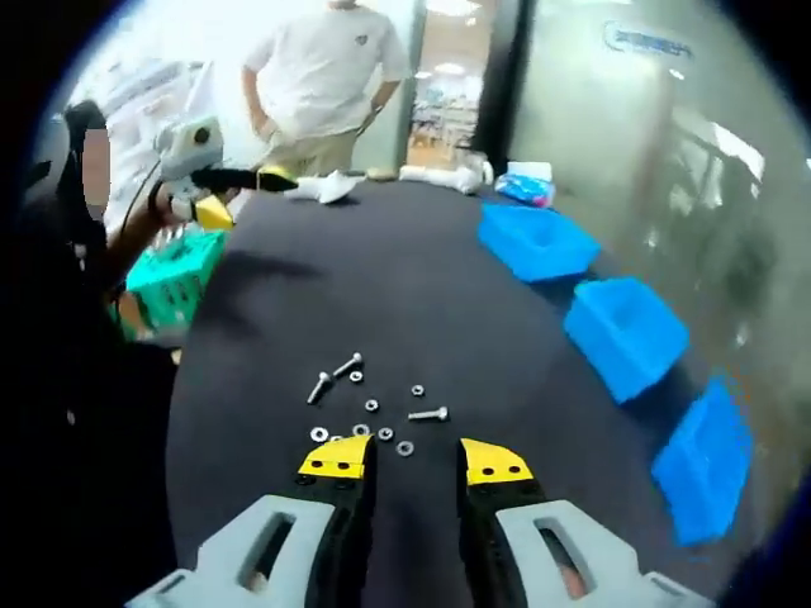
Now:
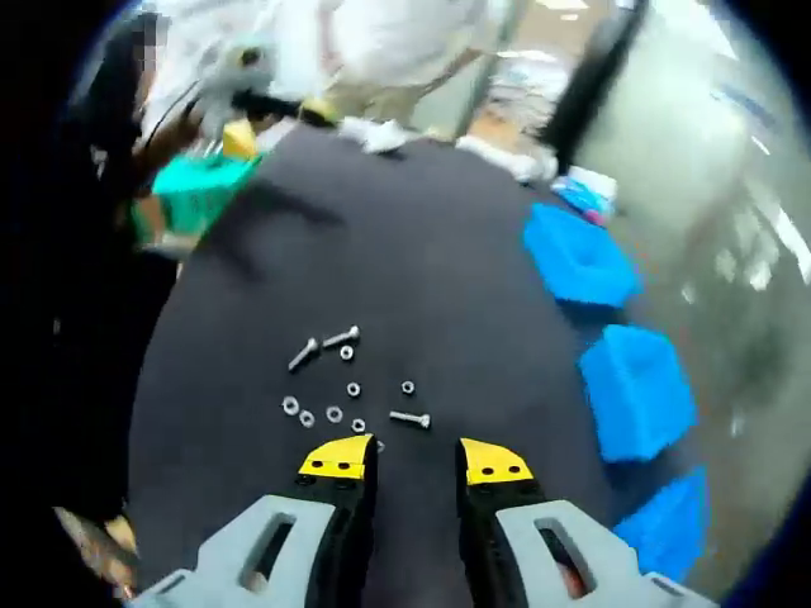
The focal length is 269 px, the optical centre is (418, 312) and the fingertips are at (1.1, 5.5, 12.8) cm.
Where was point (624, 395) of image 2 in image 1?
[615, 343]
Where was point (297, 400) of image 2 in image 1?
[325, 429]
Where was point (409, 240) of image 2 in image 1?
[382, 270]
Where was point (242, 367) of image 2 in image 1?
[265, 413]
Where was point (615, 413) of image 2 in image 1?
[613, 360]
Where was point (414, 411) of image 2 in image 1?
[430, 408]
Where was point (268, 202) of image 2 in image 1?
[245, 269]
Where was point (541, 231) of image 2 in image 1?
[495, 227]
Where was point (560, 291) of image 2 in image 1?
[528, 275]
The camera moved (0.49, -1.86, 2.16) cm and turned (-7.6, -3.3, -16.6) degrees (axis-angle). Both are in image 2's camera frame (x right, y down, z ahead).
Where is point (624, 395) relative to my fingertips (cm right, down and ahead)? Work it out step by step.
In image 1: (615, 343)
Lens distortion: too large to triangulate
Depth ≈ 16.5 cm
Right of the camera ≈ 16.9 cm
Down from the camera ≈ 6.9 cm
Offset = (right, down, depth) − fingertips = (16.9, 6.9, 16.5) − (1.1, 5.5, 12.8) = (15.8, 1.4, 3.7) cm
Between the fingers? no
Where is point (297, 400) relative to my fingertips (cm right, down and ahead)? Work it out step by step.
In image 1: (325, 429)
Lens distortion: large, but it has little effect on this depth
With the camera's turn undone = (325, 429) rotated by (7.6, 3.3, 16.6) degrees = (323, 360)
Shift in y = 360 − 400 = -40 px
Pixels from centre = 360 − 312 = 48 px
Depth = (focal length × move down − pixels from centre × move ahead) / shift = (269 × (-1.86) − 48 × 2.16) / (-40) = (-500.34 − 103.68) / (-40) = -604.02 / (-40) = 15.1 cm
Right of the camera ≈ -7.7 cm
Down from the camera ≈ 5.6 cm
Offset = (right, down, depth) − fingertips = (-7.7, 5.6, 15.1) − (1.1, 5.5, 12.8) = (-8.8, 0.1, 2.3) cm
Between the fingers? no
